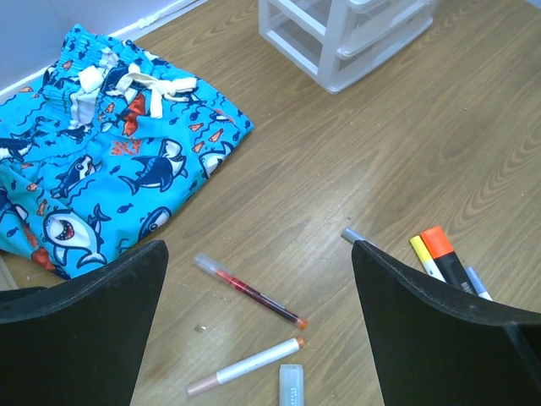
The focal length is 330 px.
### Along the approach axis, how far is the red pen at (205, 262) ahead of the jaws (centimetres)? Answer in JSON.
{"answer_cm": 10.8}

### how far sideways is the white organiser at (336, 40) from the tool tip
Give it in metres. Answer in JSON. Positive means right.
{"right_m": 0.085}

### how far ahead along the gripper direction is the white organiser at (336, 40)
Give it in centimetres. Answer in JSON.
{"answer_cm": 33.2}

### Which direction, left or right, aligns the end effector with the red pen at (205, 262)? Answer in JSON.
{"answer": "left"}

